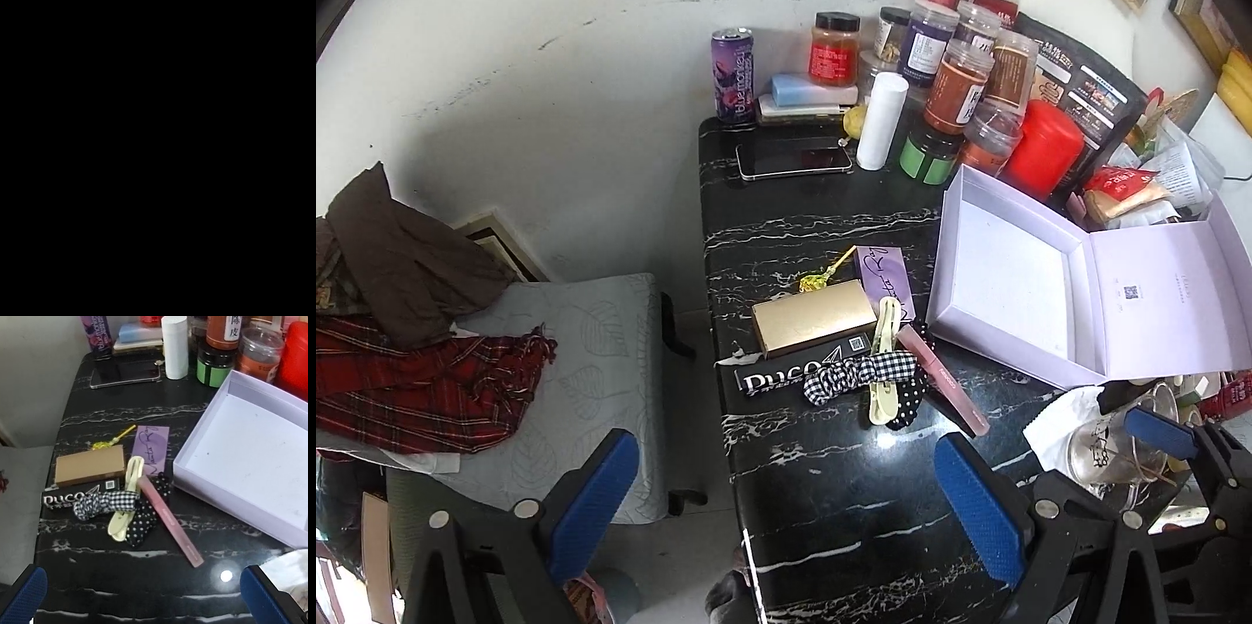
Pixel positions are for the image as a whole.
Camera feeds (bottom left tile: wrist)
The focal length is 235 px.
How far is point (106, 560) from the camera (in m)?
0.29
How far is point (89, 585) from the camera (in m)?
0.28
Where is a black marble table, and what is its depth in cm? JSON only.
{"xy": [148, 602], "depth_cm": 26.6}
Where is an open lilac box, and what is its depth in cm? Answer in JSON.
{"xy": [259, 462], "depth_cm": 32.0}
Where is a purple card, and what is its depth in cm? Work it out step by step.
Position in the image: (152, 449)
Opposite edges: (132, 448), (166, 452)
Size in pixels = sqrt((166 - 132)**2 + (452 - 448)**2) = 34 px
Actual size ~ 5.1 cm
Depth = focal length * actual size / size in pixels = 235 * 5.1 / 34 = 35.2 cm
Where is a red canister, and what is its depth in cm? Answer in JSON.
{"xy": [306, 358], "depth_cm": 26.9}
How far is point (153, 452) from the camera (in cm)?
33.3
